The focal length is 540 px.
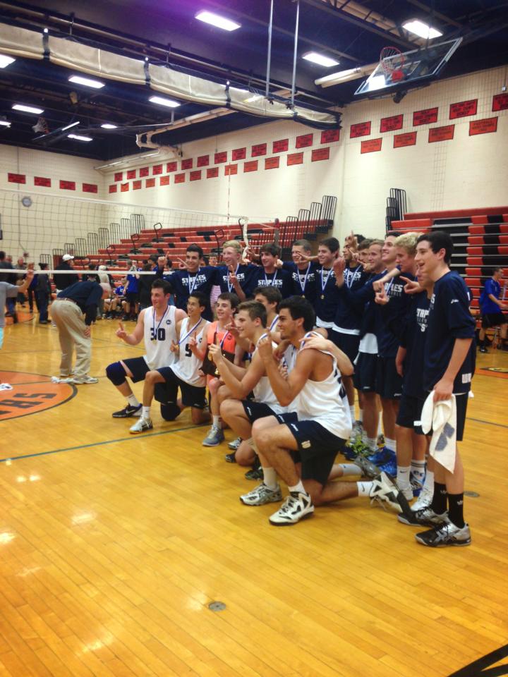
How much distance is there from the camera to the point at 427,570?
9.14ft

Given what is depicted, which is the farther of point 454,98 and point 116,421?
point 454,98

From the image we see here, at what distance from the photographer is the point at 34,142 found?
71.4 ft

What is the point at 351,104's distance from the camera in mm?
15219

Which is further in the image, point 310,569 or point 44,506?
point 44,506

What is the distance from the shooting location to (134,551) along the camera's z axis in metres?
2.89

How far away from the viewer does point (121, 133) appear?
20750 mm

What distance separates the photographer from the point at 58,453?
4.41m

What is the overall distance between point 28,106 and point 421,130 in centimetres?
1265

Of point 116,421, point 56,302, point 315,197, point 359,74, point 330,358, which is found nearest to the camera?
point 330,358

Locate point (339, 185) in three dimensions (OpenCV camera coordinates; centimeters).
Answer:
(246, -442, 1574)

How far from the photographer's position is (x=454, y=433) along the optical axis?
9.61 ft

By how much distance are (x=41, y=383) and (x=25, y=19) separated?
23.6 ft

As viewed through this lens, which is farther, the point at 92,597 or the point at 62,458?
the point at 62,458

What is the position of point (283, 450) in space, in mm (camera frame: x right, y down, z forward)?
(182, 679, 3303)

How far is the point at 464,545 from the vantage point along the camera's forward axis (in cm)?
307

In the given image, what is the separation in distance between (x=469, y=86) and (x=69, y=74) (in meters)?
9.84

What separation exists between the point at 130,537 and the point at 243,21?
36.4ft

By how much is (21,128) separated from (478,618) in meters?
23.2

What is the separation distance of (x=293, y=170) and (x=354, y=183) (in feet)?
8.18

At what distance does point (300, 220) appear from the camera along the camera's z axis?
16438 millimetres

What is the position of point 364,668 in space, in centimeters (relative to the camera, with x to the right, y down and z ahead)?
(41, 124, 204)

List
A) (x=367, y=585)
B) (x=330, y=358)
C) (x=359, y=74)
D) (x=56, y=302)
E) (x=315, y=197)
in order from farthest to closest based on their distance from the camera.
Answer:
(x=315, y=197) > (x=359, y=74) > (x=56, y=302) > (x=330, y=358) > (x=367, y=585)
